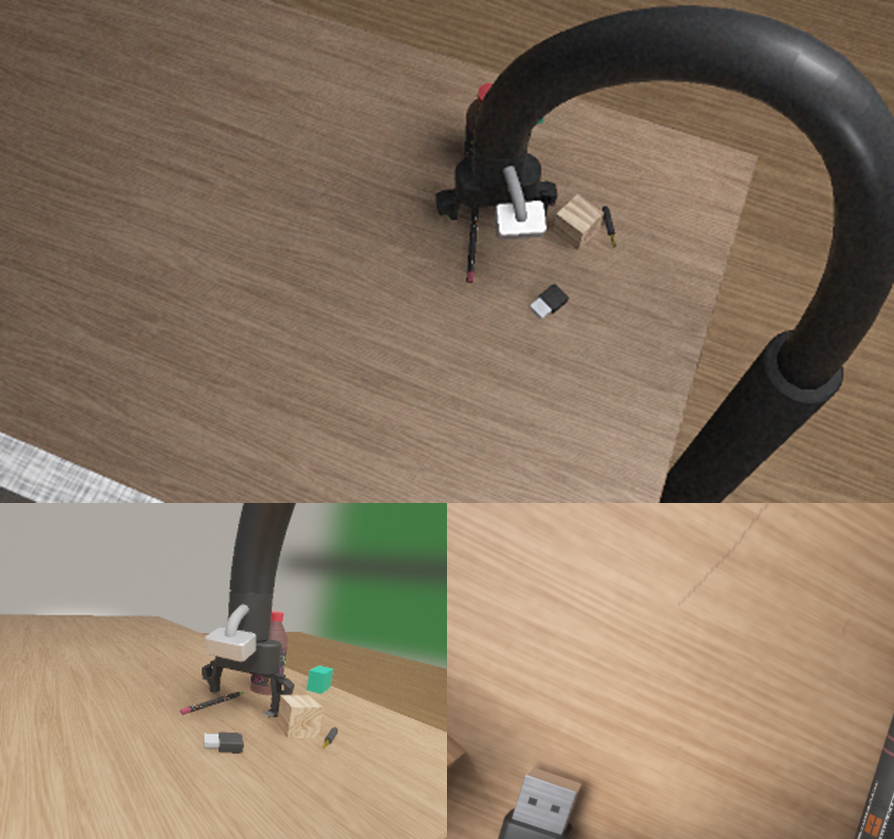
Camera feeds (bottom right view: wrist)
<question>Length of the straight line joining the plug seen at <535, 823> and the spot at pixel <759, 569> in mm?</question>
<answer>Roughly 76 millimetres</answer>
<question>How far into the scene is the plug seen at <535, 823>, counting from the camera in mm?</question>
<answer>Roughly 98 millimetres</answer>
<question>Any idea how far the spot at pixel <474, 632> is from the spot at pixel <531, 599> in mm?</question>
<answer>Roughly 15 millimetres</answer>
